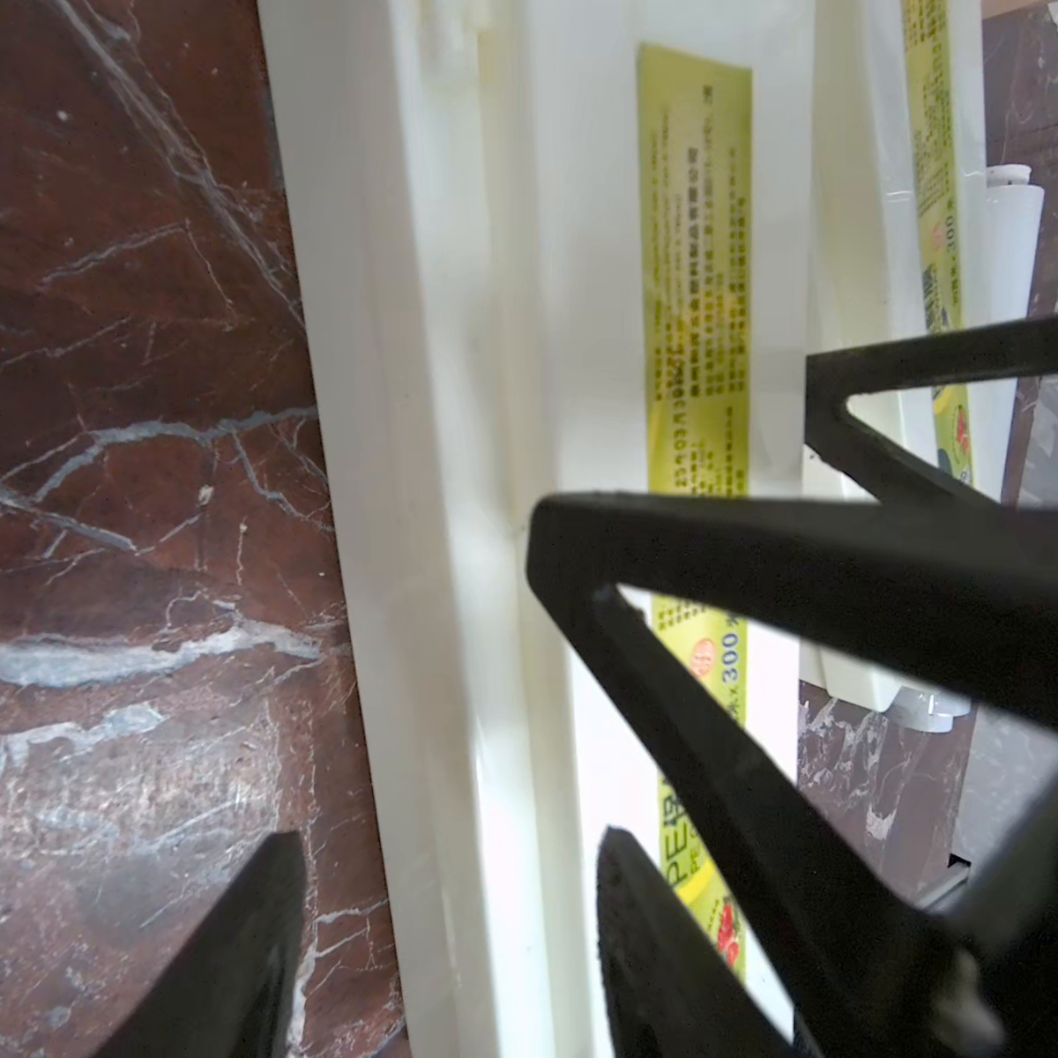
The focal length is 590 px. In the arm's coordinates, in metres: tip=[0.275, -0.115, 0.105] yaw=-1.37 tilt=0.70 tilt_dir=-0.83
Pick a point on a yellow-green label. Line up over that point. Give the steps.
Yellow-green label: at (694, 93)
Where the gripper would land: (257, 676)
Gap right in the picture ≈ 0.050 m
Gap up in the picture ≈ 0.118 m
Picture right, in the arm's axes = (cos(yaw), sin(yaw)) = (cos(-1.37), sin(-1.37)) = (0.199, -0.980)
Picture up, in the arm's axes = (-sin(yaw), cos(yaw)) = (0.980, 0.199)
Move = gap right · picture right + gap up · picture up = 0.050 · (0.199, -0.980) + 0.118 · (0.980, 0.199) = (0.126, -0.026) m
New position = tip + move = (0.275, -0.115) + (0.126, -0.026) = (0.401, -0.141) m
Length of the move = √(0.126² + (-0.026)²) = 0.129 m
Lined up already (within 0.02 m)? 0.129 ≥ 0.02, so no
